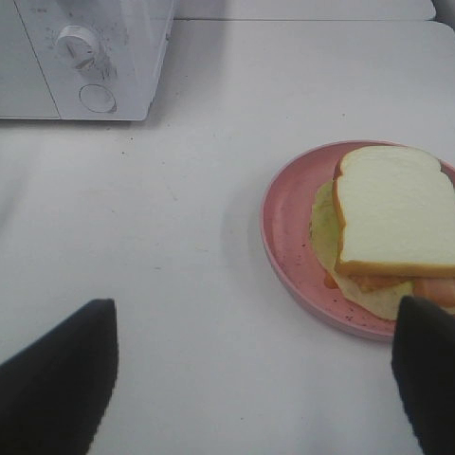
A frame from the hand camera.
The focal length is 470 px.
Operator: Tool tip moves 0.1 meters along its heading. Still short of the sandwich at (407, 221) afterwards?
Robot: yep
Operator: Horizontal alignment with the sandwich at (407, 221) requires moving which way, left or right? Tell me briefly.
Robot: Right, as far as I can tell.
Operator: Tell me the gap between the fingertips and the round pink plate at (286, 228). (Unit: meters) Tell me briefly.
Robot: Approximately 0.31 meters.
